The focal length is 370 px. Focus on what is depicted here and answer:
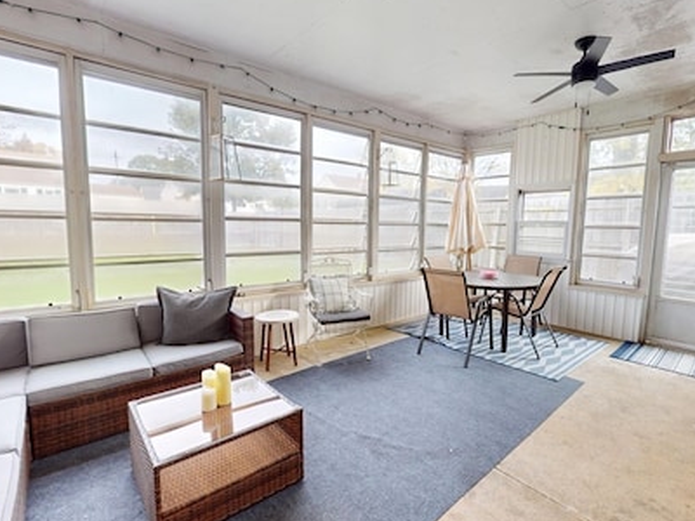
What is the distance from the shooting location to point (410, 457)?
217 centimetres

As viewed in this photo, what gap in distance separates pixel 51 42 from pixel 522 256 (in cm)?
519

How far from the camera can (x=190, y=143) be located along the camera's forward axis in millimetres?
3381

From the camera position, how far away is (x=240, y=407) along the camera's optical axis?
2.06 m

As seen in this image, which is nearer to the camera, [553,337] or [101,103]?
[101,103]

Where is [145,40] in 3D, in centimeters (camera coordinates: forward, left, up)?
(306, 160, 176)

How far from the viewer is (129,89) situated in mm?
3104

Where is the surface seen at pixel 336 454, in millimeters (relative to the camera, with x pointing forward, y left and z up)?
(2207, 52, -1153)

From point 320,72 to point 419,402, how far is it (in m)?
3.24

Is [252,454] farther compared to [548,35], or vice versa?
[548,35]

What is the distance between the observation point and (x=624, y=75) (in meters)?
3.52

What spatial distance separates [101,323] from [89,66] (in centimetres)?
191

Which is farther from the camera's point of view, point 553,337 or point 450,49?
point 553,337

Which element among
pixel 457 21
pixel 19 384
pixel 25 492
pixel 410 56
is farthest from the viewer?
pixel 410 56

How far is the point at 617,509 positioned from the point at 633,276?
340 centimetres

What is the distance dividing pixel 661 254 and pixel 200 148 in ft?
16.5

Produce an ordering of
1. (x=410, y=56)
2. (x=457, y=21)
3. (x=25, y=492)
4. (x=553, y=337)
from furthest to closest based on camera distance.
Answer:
(x=553, y=337) → (x=410, y=56) → (x=457, y=21) → (x=25, y=492)

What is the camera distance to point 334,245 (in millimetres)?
4456

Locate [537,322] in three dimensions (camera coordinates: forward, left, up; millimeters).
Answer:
(4447, -2376, -766)

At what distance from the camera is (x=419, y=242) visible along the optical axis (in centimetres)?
535

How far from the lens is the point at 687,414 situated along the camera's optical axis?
101 inches

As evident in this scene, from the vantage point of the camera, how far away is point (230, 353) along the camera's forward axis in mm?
2885

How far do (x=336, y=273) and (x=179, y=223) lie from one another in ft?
5.89
